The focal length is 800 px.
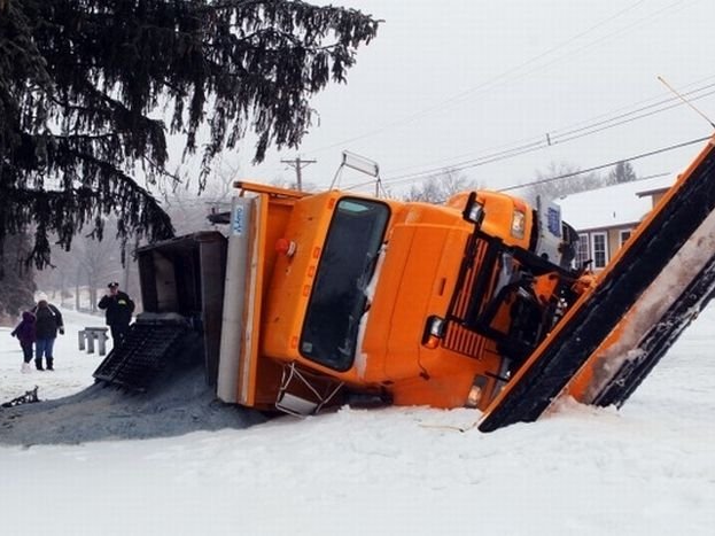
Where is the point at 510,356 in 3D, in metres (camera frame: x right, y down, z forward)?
(1.24, 0.72, 6.43)

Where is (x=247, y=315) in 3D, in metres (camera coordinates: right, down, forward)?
(-0.92, 0.39, 6.67)

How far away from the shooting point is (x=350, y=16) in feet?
30.9

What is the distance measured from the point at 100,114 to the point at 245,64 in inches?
68.8

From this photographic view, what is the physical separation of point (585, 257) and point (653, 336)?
103ft

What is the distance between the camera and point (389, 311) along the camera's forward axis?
6.20 m

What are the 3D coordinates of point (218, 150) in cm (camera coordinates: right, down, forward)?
(-177, -149, 1015)

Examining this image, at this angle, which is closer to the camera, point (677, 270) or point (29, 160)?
point (677, 270)

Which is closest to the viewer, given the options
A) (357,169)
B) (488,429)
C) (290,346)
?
(488,429)

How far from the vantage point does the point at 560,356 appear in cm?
527

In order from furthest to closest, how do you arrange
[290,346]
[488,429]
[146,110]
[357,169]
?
[146,110]
[357,169]
[290,346]
[488,429]

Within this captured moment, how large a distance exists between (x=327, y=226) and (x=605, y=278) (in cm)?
226

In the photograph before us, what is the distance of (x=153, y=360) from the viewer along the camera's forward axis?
27.2ft

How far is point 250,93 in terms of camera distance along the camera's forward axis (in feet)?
30.6

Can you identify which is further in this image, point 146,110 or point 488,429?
point 146,110

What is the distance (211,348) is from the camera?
7.17 metres

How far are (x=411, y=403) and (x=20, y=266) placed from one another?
6.59m

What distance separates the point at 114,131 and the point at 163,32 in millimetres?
1754

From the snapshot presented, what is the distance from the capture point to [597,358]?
5824 millimetres

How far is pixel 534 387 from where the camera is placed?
5.24 m

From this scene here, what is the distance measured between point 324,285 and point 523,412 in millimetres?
1972

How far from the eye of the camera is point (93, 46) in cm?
827
